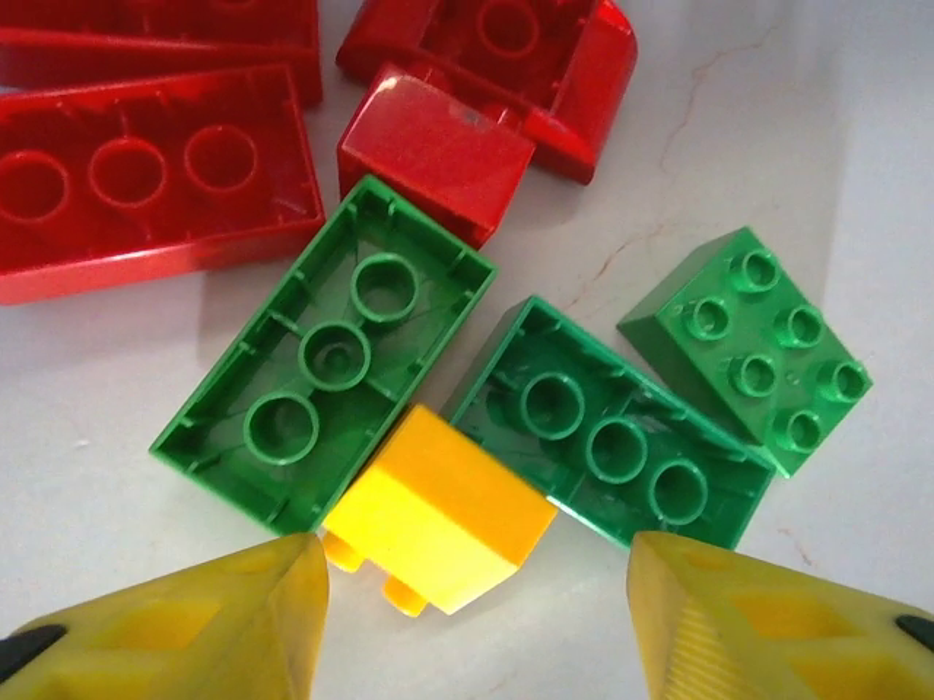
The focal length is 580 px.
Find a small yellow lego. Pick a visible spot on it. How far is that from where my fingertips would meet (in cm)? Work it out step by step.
Where the fingertips would meet: pixel (477, 562), depth ≈ 9.4 cm
Small yellow lego: pixel (437, 524), depth ≈ 9.9 cm
Ahead = object depth − fingertip depth = 9.9 − 9.4 = 0.5 cm
Right of the fingertips ≈ -0.7 cm
Down from the fingertips ≈ -0.5 cm
Straight-line distance = √(ahead² + right² + down²) = √(0.5² + (-0.7)² + (-0.5)²) = 1.0 cm
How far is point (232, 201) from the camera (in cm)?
10.5
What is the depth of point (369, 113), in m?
0.100
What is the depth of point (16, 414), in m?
0.113
